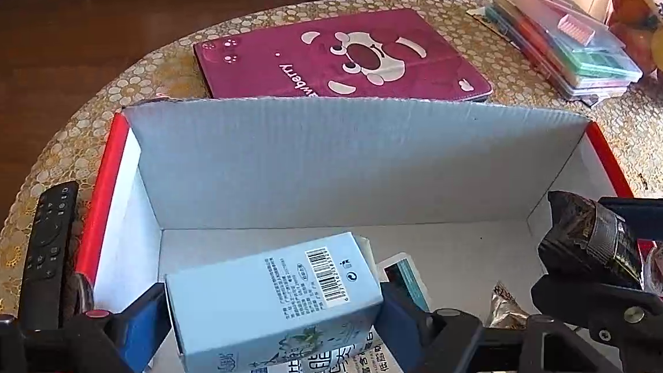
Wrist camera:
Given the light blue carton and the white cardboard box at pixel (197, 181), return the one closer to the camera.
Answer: the light blue carton
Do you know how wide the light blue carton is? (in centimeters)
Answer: 3.7 centimetres
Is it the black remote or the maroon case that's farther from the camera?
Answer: the maroon case
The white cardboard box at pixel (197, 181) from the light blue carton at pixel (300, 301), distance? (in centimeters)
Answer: 13.7 centimetres
